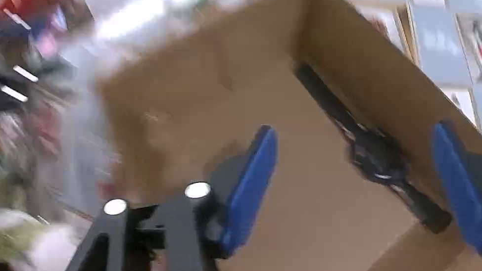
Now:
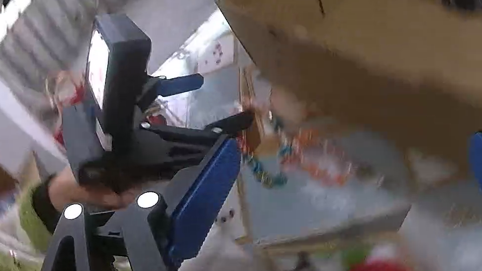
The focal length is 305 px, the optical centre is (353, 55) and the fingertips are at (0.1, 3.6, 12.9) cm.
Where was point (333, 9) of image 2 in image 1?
[240, 87]
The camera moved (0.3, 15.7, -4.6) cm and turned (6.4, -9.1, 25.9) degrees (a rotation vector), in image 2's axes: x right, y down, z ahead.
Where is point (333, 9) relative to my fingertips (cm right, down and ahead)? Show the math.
Match in image 1: (240, 87)
Lens distortion: small
Without the rotation = (240, 87) rotated by (-6.4, 9.1, -25.9) degrees = (321, 154)
Shift in y = 154 - 9 = 145 px
Pixels from centre = 154 - 55 = 99 px
Depth = (focal length * move down - pixels from centre * move ahead) / shift = (305 * 15.7 - 99 * (-4.6)) / 145 = (4788.5 - (-455.4)) / 145 = 5243.9 / 145 = 36.2 cm
Right of the camera = (x - centre x) * depth / focal length = (333 - 353) * 36.2 / 305 = -2.4 cm
Down from the camera = (y - centre y) * depth / focal length = (9 - 55) * 36.2 / 305 = -5.5 cm
From the fingertips = (right, down, depth) - fingertips = (-2.4, -5.5, 36.2) - (0.1, 3.6, 12.9) = (-2.5, -9.1, 23.3) cm
Would the fingertips close on that exact spot? no
